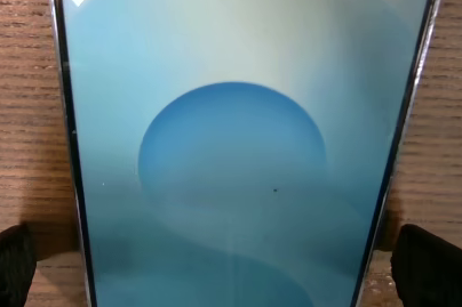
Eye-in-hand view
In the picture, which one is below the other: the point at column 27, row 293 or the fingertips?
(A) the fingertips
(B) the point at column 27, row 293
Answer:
(B) the point at column 27, row 293
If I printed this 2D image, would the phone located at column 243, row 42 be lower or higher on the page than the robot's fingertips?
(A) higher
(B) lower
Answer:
(A) higher
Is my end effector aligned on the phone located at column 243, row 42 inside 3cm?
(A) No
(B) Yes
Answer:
(A) No
